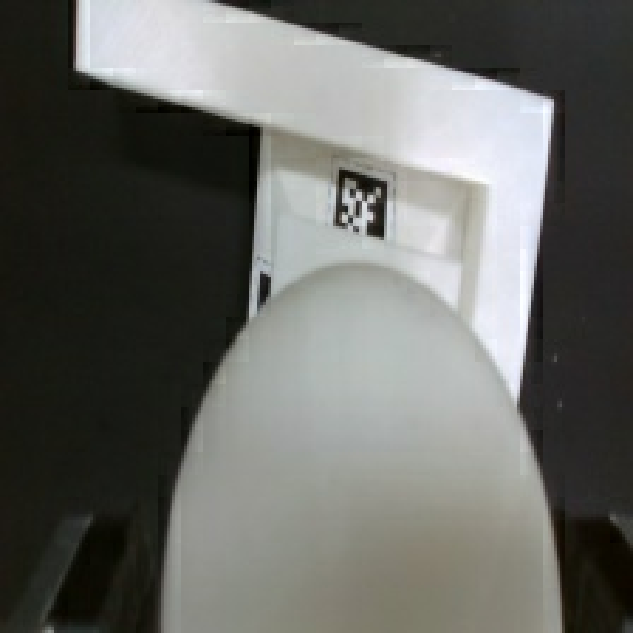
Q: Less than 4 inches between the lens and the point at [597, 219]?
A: no
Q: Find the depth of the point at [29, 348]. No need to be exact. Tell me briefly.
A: Approximately 8 inches.
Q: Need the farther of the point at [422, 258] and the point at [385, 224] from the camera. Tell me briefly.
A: It would be the point at [385, 224].
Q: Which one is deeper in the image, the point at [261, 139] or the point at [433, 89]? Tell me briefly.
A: the point at [261, 139]
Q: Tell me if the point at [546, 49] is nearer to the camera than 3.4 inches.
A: no
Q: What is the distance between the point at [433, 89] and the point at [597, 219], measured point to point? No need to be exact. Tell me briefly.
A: Estimated: 3 inches.
